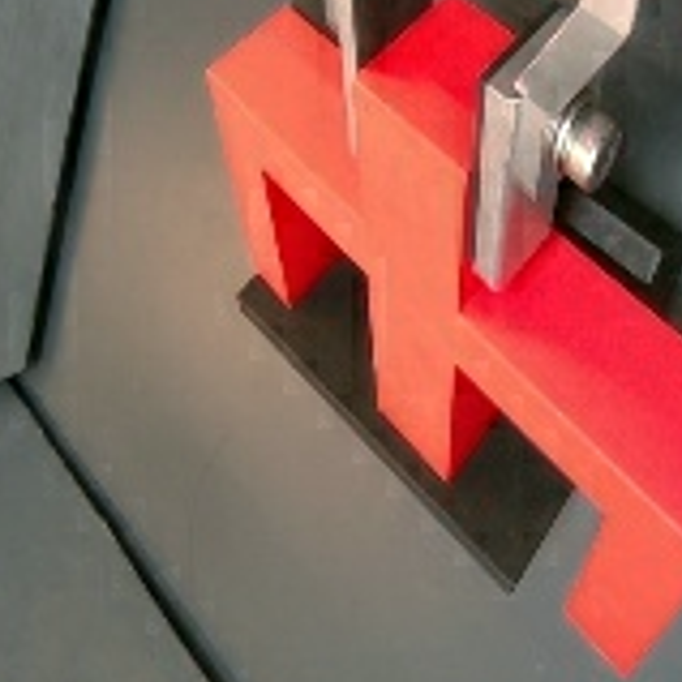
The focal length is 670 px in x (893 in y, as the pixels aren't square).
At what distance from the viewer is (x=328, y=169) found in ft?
0.560

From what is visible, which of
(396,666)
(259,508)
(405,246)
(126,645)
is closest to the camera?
(405,246)

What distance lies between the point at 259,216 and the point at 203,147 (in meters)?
0.095

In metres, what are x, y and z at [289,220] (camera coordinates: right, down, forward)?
(-0.016, -0.029, 0.215)

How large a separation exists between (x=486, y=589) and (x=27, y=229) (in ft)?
0.861

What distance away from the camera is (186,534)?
32.9 cm

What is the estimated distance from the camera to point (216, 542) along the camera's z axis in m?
0.317

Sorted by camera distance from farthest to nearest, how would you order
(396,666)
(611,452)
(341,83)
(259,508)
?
(259,508)
(396,666)
(341,83)
(611,452)

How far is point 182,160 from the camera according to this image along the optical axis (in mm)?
305

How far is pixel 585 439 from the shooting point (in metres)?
0.133

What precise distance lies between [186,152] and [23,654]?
196mm

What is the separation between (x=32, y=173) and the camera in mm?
341

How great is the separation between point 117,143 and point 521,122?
0.264 metres

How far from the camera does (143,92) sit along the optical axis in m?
0.315

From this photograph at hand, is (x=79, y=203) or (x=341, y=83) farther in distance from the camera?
(x=79, y=203)

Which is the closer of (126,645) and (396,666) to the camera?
(396,666)

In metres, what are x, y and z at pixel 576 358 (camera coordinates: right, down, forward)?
(0.051, 0.003, 0.140)

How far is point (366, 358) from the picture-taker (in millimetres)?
223

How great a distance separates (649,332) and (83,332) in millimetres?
298

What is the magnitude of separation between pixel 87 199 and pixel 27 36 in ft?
0.202

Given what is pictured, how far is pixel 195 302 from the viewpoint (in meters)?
0.309

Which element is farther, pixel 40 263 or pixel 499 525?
pixel 40 263

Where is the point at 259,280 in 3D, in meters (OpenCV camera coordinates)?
(-0.028, -0.016, 0.242)
